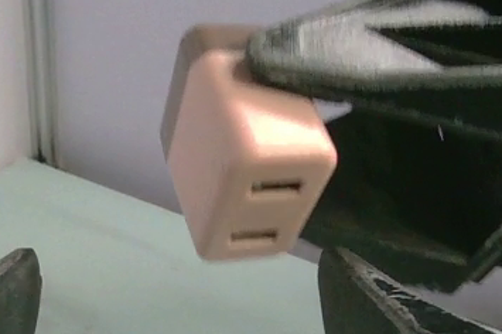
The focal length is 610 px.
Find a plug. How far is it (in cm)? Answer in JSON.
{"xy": [251, 166], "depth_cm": 12.5}
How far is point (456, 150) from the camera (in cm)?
19.1
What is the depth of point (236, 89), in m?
0.133
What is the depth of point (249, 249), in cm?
14.6
